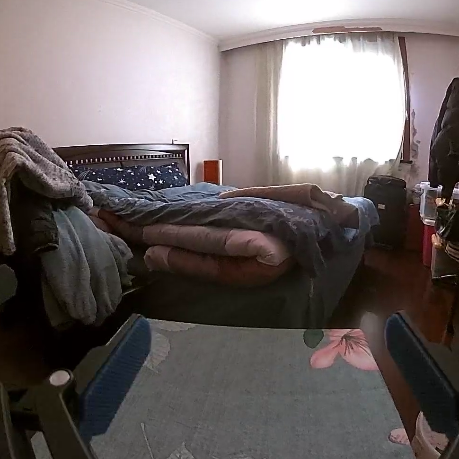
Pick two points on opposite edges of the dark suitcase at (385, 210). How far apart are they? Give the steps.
Real span ≈ 75.6 cm
Endpoints: (384, 175), (387, 249)
Span in the image = √((387 − 384)² + (249 − 175)²) = 74 px
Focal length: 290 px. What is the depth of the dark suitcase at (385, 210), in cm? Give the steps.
Depth = focal length × real span / span in the image = 290 × 75.6 / 74 = 296.3 cm
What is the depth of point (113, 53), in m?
2.04
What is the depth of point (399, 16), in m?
2.32
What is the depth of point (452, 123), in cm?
134.9
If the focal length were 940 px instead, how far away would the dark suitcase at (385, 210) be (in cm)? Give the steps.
Depth = focal length × real span / span in the image = 940 × 75.6 / 74 = 960.3 cm
